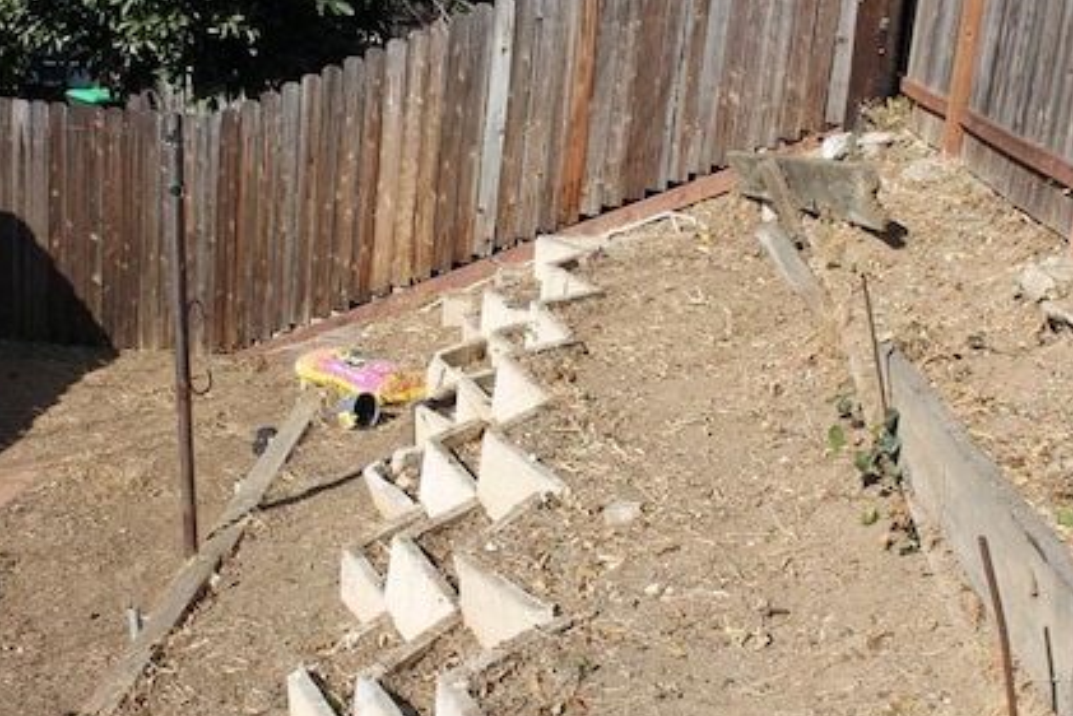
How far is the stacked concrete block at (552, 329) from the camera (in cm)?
620.9
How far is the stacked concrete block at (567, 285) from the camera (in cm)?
685.9
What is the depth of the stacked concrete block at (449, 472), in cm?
544.1
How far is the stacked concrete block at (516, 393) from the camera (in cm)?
559.8
